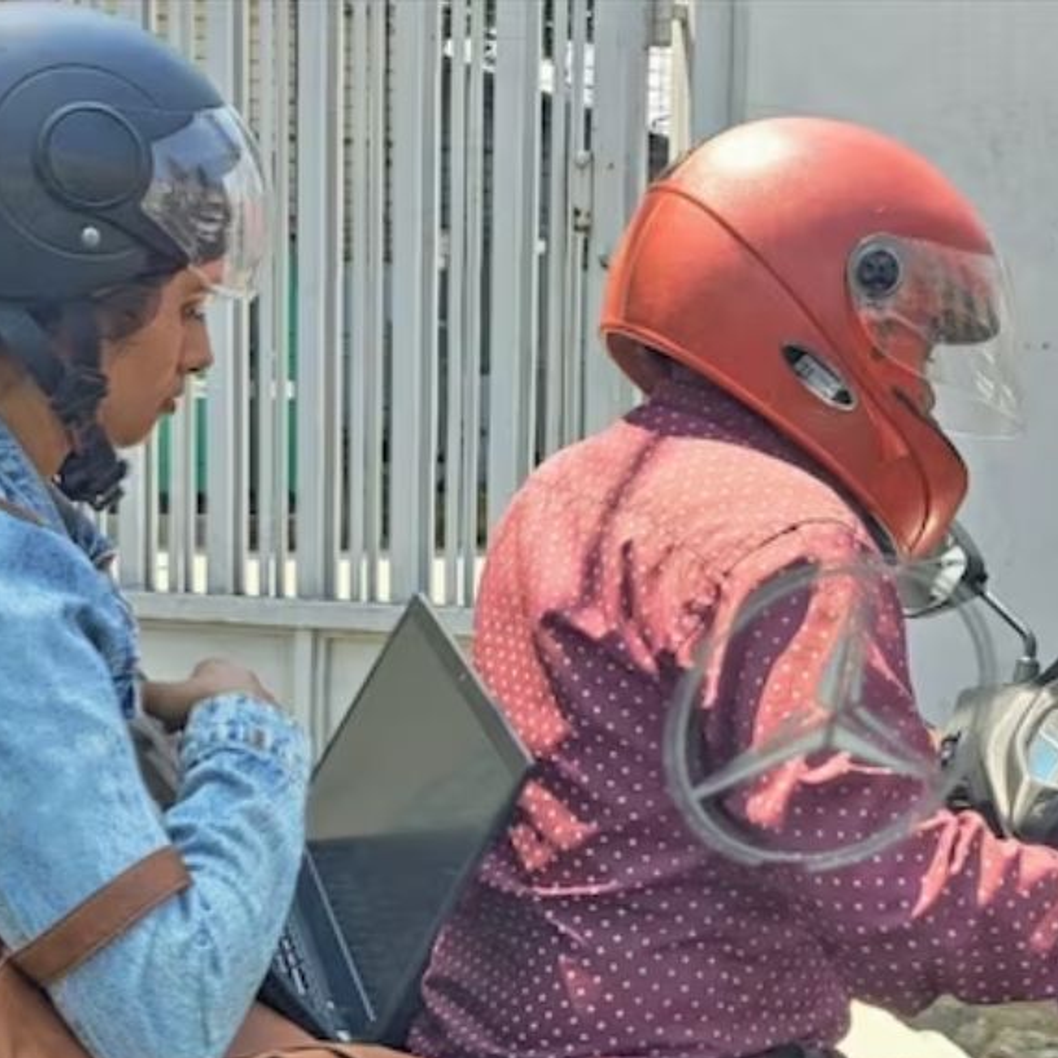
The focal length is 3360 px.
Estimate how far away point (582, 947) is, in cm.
225.3
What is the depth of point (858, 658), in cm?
214.1
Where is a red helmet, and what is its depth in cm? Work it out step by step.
Position in the image: (823, 306)
Edges: (673, 173), (1010, 430)
Span in the image = sqrt((1010 - 673)^2 + (430 - 173)^2) = 424 px
Actual span: about 29.3 cm
Depth = focal length * actual span / span in the image = 3360 * 29.3 / 424 = 232.2 cm
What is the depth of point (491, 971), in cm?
229.3
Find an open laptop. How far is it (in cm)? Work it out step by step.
Position in the image: (395, 838)
Edges: (328, 1038), (453, 642)
Span in the image = sqrt((453 - 328)^2 + (1038 - 642)^2) = 415 px
Actual span: about 27.9 cm
Depth = focal length * actual span / span in the image = 3360 * 27.9 / 415 = 225.9 cm
